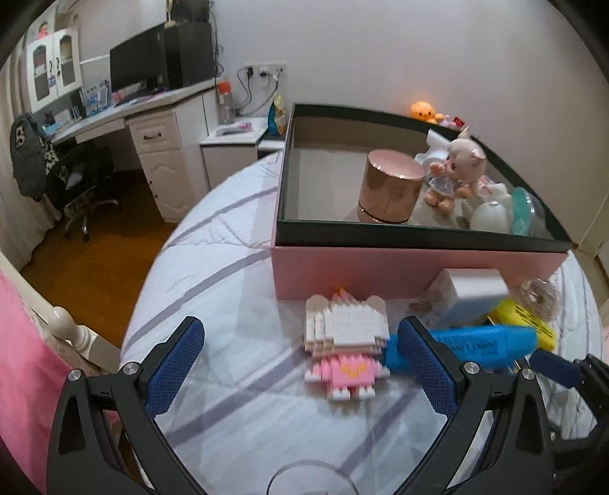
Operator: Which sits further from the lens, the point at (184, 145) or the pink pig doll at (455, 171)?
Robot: The point at (184, 145) is more distant.
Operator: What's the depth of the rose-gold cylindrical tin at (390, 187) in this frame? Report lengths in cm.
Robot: Roughly 14.2 centimetres.
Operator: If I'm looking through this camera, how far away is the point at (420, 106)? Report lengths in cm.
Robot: It's 90.5 centimetres away.
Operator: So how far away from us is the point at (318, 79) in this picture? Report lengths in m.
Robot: Roughly 1.016 metres from the viewpoint.
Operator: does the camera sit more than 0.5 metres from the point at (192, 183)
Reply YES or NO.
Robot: YES.
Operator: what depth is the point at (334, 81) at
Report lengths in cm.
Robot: Depth: 100.9 centimetres.
